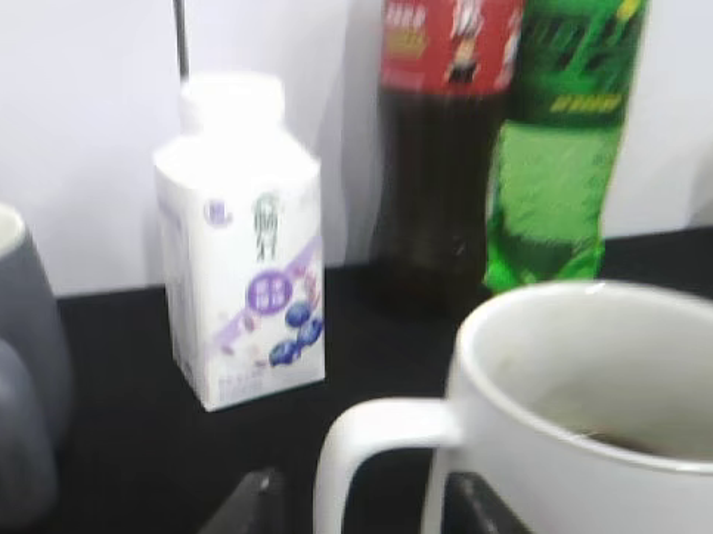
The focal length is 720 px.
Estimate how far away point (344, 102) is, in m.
0.38
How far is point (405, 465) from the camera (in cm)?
26.5
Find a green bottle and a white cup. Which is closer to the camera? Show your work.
Green bottle: pixel (560, 136), depth ≈ 33.6 cm
White cup: pixel (688, 531), depth ≈ 13.8 cm
Depths: 13.8 < 33.6
Closer to the camera: white cup
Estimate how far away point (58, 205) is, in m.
0.36
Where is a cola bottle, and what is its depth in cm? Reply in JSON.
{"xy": [449, 50], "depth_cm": 30.6}
